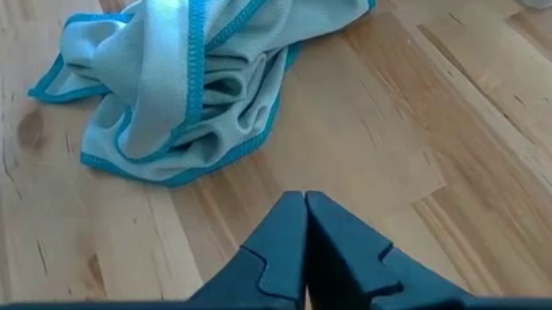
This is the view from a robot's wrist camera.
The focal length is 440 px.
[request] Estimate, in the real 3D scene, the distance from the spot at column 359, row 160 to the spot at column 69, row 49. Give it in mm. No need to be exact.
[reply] 184 mm
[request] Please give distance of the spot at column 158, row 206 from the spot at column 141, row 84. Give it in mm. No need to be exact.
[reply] 76 mm
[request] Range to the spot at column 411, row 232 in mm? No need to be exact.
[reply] 215 mm
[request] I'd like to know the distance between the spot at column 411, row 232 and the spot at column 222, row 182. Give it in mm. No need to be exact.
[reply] 99 mm
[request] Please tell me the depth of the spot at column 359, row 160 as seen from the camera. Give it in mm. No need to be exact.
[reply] 236 mm
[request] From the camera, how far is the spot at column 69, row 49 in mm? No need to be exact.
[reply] 260 mm
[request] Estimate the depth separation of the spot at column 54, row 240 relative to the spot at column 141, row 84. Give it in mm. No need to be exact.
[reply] 46 mm
